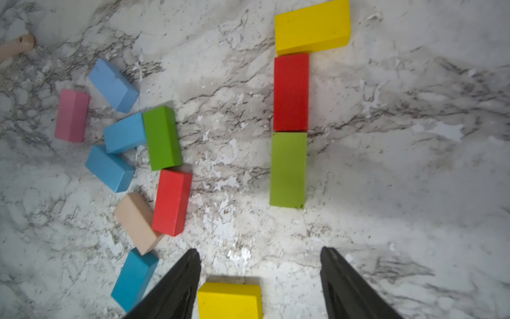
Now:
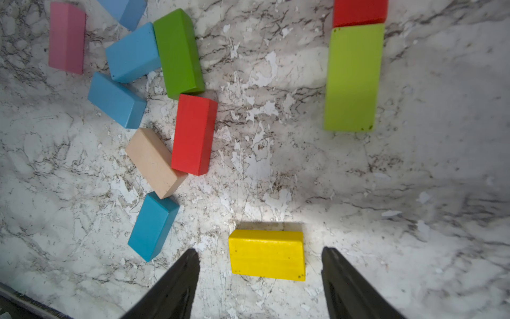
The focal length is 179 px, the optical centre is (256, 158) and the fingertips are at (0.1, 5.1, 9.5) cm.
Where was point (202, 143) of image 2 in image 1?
[178, 208]
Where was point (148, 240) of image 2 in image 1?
[129, 292]
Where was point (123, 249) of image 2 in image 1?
[106, 298]
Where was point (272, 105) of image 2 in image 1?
[234, 179]
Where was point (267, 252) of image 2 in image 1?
[229, 305]
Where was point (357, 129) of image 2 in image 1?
[292, 206]
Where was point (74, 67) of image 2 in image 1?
[76, 138]
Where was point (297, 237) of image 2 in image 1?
[253, 292]
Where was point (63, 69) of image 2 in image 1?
[66, 140]
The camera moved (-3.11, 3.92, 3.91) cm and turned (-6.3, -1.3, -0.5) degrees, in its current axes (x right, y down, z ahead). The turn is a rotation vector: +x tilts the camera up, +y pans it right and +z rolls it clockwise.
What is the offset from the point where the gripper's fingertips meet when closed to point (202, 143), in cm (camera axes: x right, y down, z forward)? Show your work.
Match in image 1: (178, 208)
Lens distortion: small, but non-square pixels can throw off triangulation
Depth ≈ 14.7 cm
Right of the camera = (x - centre x) × depth / focal length = (202 - 256) × 14.7 / 179 = -4.4 cm
Down from the camera = (y - centre y) × depth / focal length = (143 - 158) × 14.7 / 179 = -1.2 cm
From the fingertips = (right, down, depth) - fingertips = (-4.4, -1.2, 14.7) - (0.1, 5.1, 9.5) = (-4.5, -6.3, 5.2) cm
Between the fingers? no
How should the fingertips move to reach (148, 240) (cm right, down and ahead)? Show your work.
Match in image 1: (129, 292)
Lens distortion: small, but non-square pixels can throw off triangulation
Depth ≈ 17.3 cm
Right of the camera ≈ -10.5 cm
Down from the camera ≈ 7.4 cm
From the fingertips = (right, down, depth) - fingertips = (-10.5, 7.4, 17.3) - (0.1, 5.1, 9.5) = (-10.6, 2.3, 7.8) cm
Between the fingers? no
